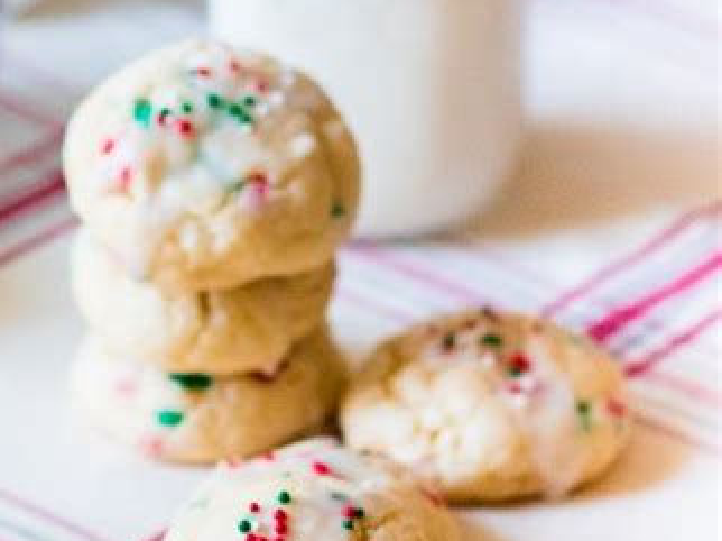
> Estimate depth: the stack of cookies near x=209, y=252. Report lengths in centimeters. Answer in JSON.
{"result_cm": 63.6}
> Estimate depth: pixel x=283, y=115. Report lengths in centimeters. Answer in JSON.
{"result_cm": 64.5}
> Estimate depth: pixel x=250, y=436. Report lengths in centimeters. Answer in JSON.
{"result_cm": 65.9}
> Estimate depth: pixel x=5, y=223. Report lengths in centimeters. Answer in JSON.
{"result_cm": 73.7}
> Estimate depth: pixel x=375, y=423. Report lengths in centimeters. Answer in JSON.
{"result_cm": 65.3}
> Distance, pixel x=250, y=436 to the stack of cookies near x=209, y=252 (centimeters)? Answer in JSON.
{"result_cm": 4.0}
